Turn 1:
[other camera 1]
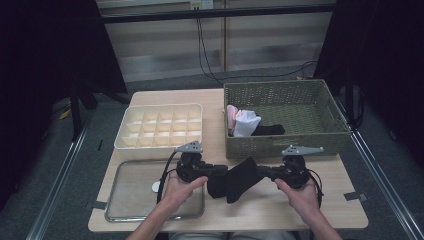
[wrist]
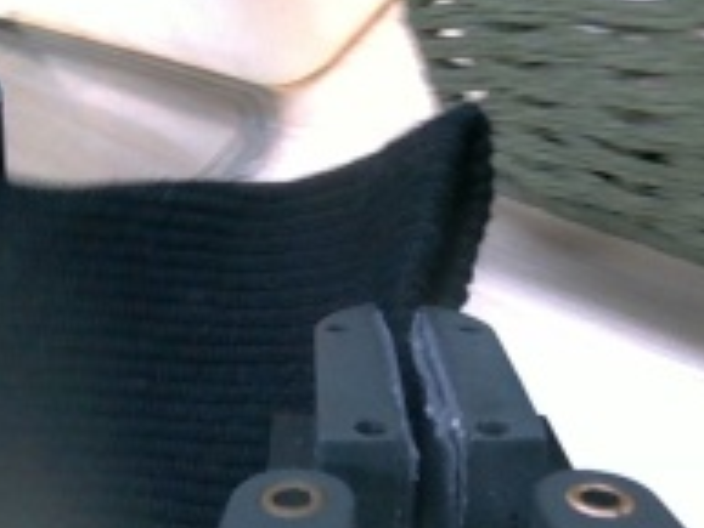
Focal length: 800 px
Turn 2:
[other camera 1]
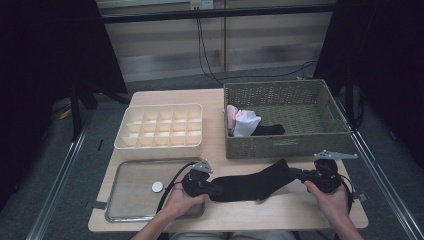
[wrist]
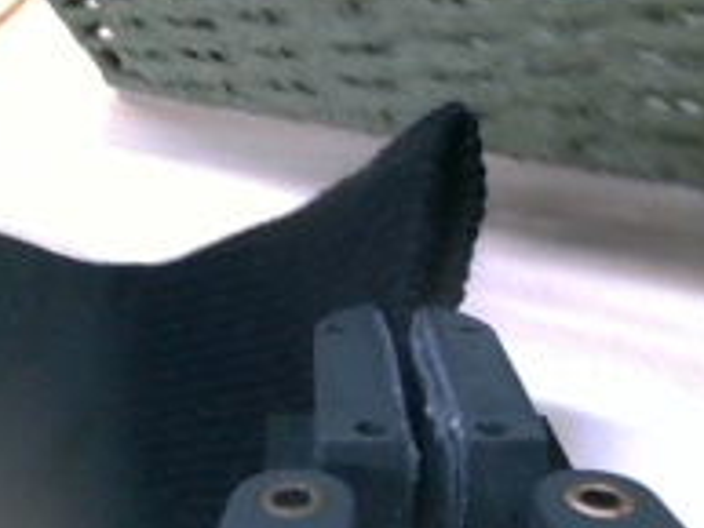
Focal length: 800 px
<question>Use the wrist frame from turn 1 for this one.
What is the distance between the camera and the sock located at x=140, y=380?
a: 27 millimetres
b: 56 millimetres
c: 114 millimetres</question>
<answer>c</answer>
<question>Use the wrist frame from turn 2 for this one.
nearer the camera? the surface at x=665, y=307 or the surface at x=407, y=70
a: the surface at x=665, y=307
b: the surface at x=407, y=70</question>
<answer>a</answer>
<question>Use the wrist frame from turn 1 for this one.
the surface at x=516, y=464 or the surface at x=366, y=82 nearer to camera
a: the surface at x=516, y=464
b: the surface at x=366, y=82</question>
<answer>a</answer>
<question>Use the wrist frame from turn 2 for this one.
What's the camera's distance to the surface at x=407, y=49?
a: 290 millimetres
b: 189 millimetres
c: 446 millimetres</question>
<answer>b</answer>
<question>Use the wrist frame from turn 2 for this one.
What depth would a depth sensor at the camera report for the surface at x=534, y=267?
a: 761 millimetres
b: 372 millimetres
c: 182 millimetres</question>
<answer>c</answer>
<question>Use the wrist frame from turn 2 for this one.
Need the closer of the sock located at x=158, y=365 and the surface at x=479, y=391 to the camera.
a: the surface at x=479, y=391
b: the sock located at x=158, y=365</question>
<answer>a</answer>
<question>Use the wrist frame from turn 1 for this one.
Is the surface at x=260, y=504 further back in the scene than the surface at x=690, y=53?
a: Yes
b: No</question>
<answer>b</answer>
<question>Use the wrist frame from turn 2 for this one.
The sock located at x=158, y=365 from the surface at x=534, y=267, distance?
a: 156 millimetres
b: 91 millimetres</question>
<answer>b</answer>
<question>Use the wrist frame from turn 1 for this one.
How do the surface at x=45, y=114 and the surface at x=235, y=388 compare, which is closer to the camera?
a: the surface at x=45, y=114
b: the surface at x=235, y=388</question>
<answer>b</answer>
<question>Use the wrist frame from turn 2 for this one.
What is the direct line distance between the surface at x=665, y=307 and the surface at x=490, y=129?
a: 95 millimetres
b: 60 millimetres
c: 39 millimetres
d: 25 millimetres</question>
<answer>b</answer>
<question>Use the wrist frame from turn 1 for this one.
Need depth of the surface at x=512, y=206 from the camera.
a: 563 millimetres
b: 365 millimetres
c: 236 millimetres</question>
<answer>c</answer>
